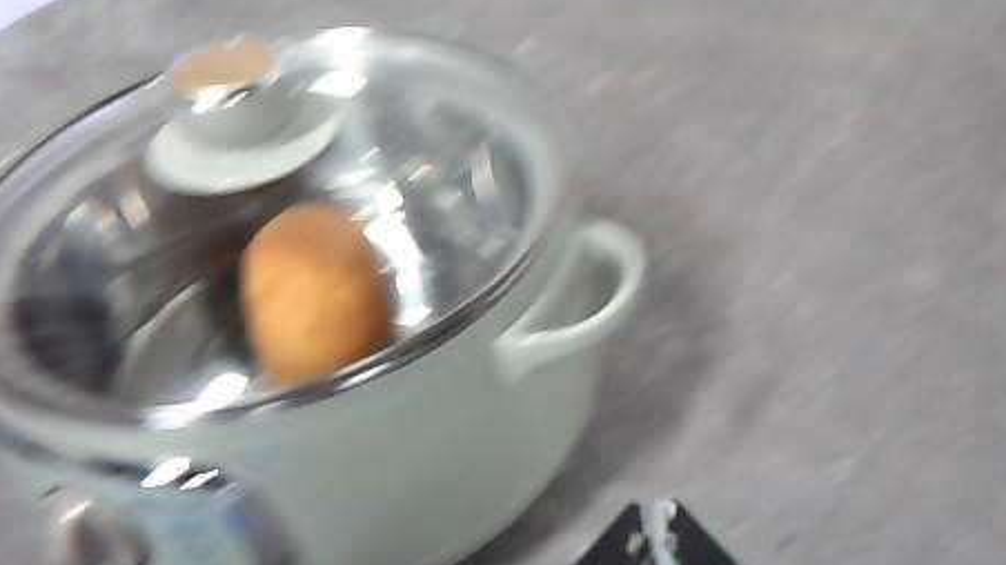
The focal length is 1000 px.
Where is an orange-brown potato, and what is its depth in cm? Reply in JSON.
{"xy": [312, 290], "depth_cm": 41.4}
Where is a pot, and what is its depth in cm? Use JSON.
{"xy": [348, 450], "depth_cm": 34.4}
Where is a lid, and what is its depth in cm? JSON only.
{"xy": [259, 239], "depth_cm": 42.8}
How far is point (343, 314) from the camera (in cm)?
41.9
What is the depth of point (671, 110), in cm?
68.3
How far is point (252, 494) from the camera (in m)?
0.34
